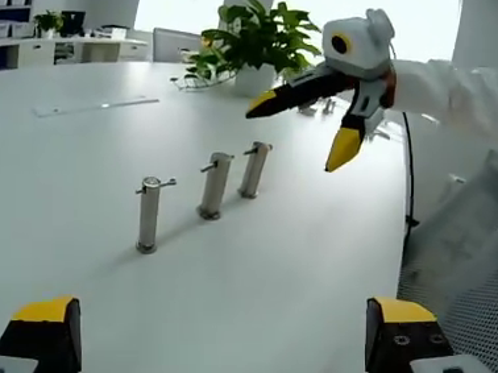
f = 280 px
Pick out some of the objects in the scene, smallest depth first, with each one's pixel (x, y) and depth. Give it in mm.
1. metal cylinder: [149, 191]; 193 mm
2. metal cylinder: [218, 169]; 255 mm
3. metal cylinder: [258, 153]; 306 mm
4. green potted plant: [48, 24]; 2343 mm
5. computer monitor: [73, 21]; 2845 mm
6. white storage bin: [17, 29]; 3275 mm

